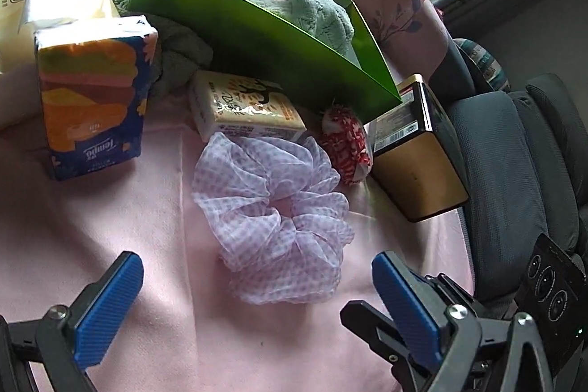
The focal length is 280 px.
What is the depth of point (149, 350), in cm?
10.5
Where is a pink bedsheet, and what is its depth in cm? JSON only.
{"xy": [36, 241], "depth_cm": 9.4}
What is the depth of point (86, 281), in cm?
10.2
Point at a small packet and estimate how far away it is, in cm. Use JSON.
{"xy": [247, 107], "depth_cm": 16.7}
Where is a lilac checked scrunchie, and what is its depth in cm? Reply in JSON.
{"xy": [276, 223], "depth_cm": 14.0}
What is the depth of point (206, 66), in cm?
17.7
